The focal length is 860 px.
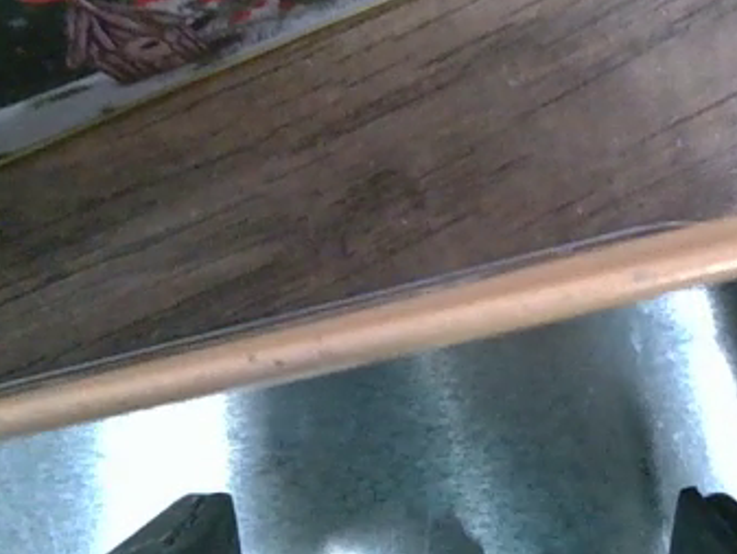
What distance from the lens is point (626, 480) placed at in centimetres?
11.0

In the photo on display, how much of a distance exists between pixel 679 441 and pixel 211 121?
0.248 ft

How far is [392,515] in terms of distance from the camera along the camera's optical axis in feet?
0.374

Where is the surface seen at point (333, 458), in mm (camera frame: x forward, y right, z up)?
(115, -4, -24)

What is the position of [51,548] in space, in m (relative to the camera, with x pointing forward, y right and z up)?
(0.120, -0.043, -0.036)

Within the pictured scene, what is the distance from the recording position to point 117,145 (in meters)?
0.119

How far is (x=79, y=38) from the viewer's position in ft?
0.302

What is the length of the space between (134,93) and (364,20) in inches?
1.25

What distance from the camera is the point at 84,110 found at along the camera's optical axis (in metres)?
0.113

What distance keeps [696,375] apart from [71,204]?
87 mm

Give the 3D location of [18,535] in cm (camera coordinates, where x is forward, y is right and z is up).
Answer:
(12.1, -4.7, -3.5)

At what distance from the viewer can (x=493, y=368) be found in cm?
11.2

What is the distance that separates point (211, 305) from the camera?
119 millimetres

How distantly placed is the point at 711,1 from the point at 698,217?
0.029 metres

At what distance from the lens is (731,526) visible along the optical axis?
0.078 meters

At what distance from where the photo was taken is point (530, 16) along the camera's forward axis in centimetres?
11.2

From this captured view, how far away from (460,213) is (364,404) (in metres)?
0.028
